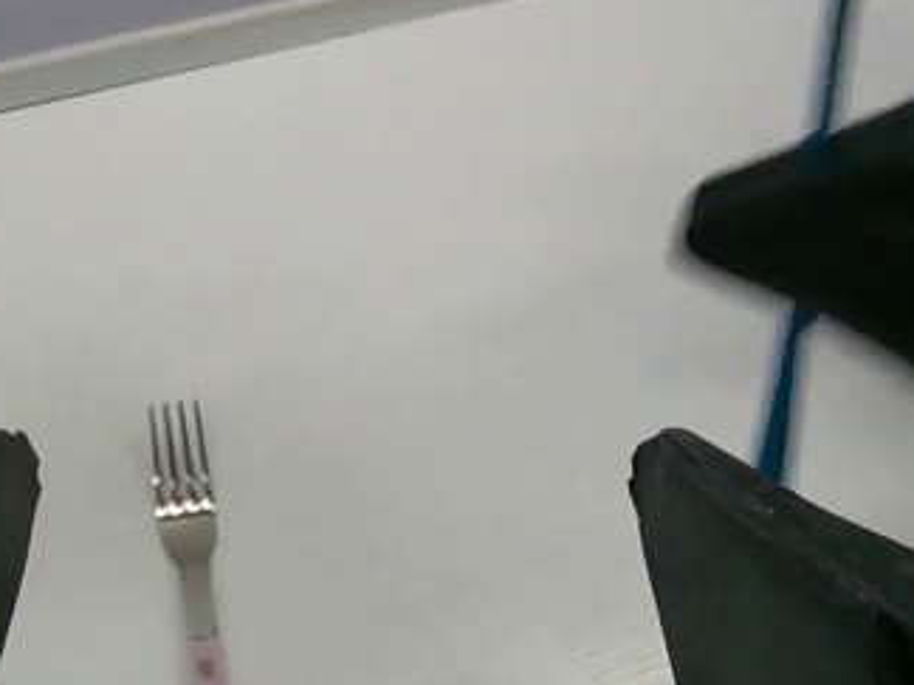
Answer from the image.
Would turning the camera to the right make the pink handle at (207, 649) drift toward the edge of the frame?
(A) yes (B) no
(A)

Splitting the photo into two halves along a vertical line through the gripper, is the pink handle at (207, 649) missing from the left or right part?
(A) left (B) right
(B)

